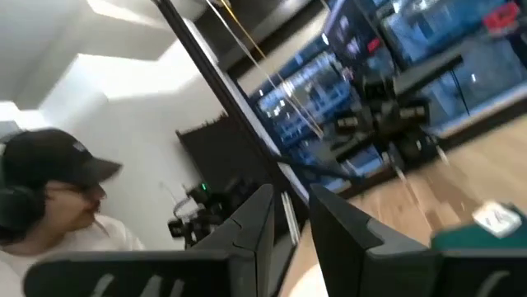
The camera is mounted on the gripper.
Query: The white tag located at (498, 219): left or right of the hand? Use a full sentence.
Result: For alignment with the white tag located at (498, 219), the direction of travel is right.
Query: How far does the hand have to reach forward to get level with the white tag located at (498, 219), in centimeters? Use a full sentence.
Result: Ignoring sideways offset, the white tag located at (498, 219) is ahead of the fingertips along the gripper's pointing direction by 21.4 centimeters.
